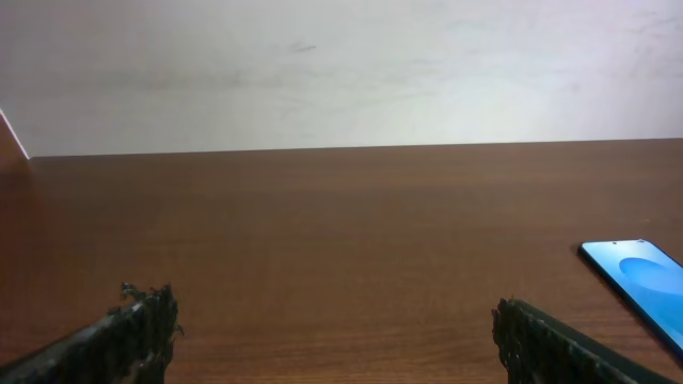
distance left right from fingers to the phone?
right 28.8 cm
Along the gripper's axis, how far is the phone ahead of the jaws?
19.6 cm
